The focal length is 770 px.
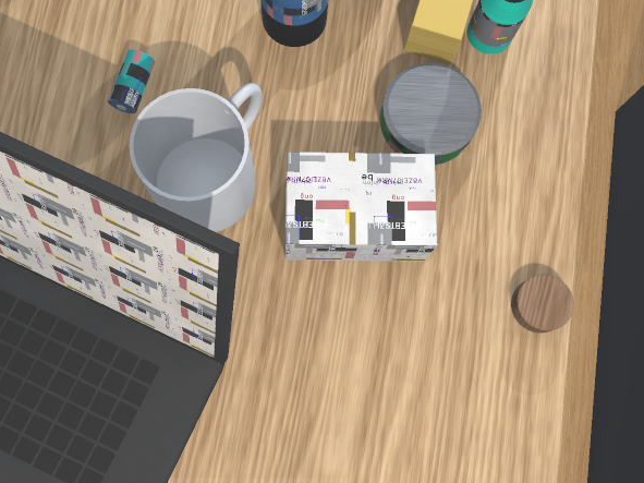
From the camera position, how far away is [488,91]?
703 mm

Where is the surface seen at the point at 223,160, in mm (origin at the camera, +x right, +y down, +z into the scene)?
(-86, -71, 675)

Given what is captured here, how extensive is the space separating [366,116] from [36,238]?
304 millimetres

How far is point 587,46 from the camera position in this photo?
2.351ft

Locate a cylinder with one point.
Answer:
[542, 303]

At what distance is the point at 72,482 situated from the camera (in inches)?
23.72

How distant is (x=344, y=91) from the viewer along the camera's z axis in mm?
698

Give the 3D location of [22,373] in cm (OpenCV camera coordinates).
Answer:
(-24.3, 10.7, 62.0)

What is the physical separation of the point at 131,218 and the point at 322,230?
18.7 cm

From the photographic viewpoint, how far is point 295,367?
642mm

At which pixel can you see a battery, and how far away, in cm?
(131,81), 66.6 cm

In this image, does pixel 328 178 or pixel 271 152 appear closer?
pixel 328 178

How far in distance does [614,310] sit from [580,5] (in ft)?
2.585

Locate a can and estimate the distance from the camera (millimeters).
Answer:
(430, 111), 659 millimeters

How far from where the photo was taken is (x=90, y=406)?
2.024ft

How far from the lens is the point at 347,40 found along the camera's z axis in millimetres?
709

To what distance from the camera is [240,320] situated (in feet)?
2.128

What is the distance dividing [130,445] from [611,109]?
4.098 ft

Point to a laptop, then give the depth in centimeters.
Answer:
(2, 321), 62.8 centimeters
